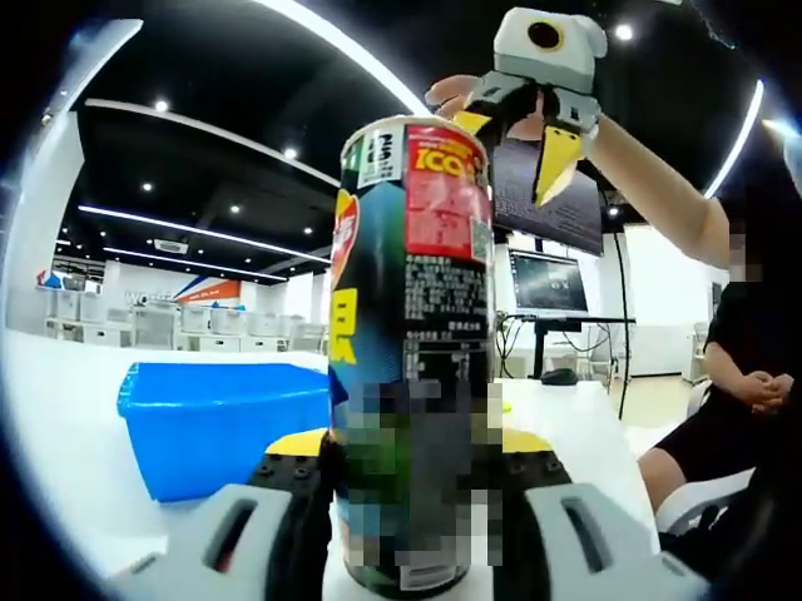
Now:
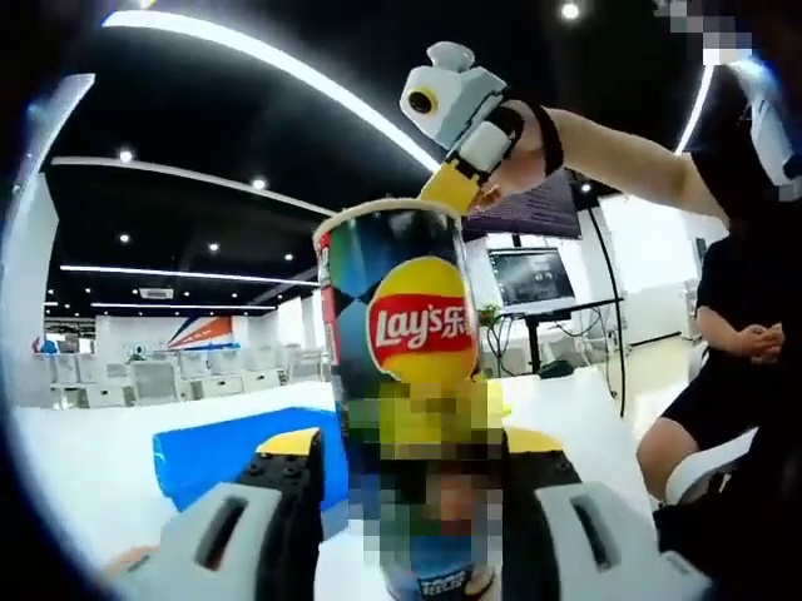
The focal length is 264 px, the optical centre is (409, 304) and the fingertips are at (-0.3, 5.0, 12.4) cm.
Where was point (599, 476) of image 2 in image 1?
[591, 479]
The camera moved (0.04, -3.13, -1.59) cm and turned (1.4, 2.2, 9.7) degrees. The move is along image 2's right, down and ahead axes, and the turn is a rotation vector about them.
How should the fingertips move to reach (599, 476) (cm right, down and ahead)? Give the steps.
Same point in image 1: (591, 479)
Lens distortion: too large to triangulate
Depth by eye ~ 15.0 cm
Right of the camera ~ 17.0 cm
Down from the camera ~ 15.3 cm
From the fingertips = (right, down, depth) - fingertips = (17.0, 15.3, 15.0) - (-0.3, 5.0, 12.4) = (17.3, 10.3, 2.6) cm
Between the fingers? no
